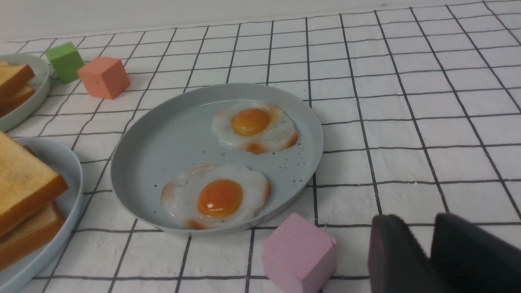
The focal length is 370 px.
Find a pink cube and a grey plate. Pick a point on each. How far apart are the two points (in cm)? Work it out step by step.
Pink cube: at (299, 252), depth ≈ 22.1 cm
Grey plate: at (163, 143), depth ≈ 36.3 cm
Difference in the image plane ≈ 14.0 cm
Depth difference = 36.3 - 22.1 = 14.2 cm
Straight-line distance = √(difference in the image plane² + depth difference²) = √(14.0² + 14.2²) = 19.9 cm
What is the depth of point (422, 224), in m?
0.264
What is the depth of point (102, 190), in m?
0.328
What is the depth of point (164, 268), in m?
0.264
